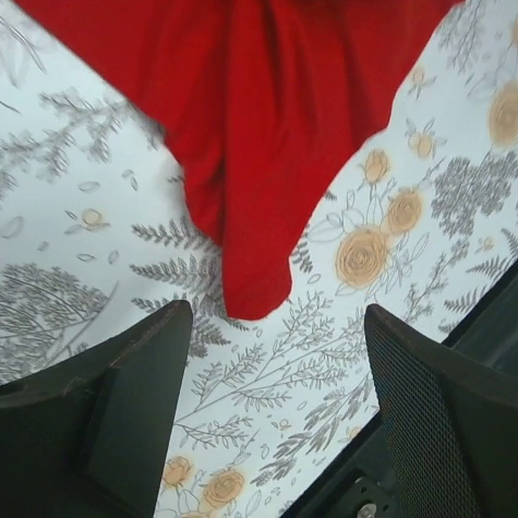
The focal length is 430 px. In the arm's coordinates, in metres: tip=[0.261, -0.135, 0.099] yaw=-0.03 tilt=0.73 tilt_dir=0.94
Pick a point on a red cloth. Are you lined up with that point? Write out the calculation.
Red cloth: at (266, 87)
Going straight down, the gripper lands at: (201, 250)
Error right in the picture: about 0.030 m
Error up in the picture: about 0.079 m
Picture right, in the arm's axes = (cos(yaw), sin(yaw)) = (cos(-0.03), sin(-0.03)) = (1.000, -0.030)
Picture up, in the arm's axes = (-sin(yaw), cos(yaw)) = (0.030, 1.000)
Move = error right * picture right + error up * picture up = 0.030 * (1.000, -0.030) + 0.079 * (0.030, 1.000) = (0.032, 0.078) m
Target = tip + move = (0.261, -0.135) + (0.032, 0.078) = (0.293, -0.057) m
Length of the move = sqrt(0.032^2 + 0.078^2) = 0.084 m
Lined up (within 0.02 m)? 0.084 >= 0.02, so no
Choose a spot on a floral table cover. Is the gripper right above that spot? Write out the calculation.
Floral table cover: at (67, 239)
Going straight down, the gripper lands at: (201, 250)
Error right in the picture: about -0.062 m
Error up in the picture: about 0.012 m
Picture right, in the arm's axes = (cos(yaw), sin(yaw)) = (cos(-0.03), sin(-0.03)) = (1.000, -0.030)
Picture up, in the arm's axes = (-sin(yaw), cos(yaw)) = (0.030, 1.000)
Move = error right * picture right + error up * picture up = -0.062 * (1.000, -0.030) + 0.012 * (0.030, 1.000) = (-0.062, 0.014) m
Target = tip + move = (0.261, -0.135) + (-0.062, 0.014) = (0.199, -0.121) m
Length of the move = sqrt((-0.062)^2 + 0.014^2) = 0.064 m
Lined up (within 0.02 m)? 0.064 >= 0.02, so no
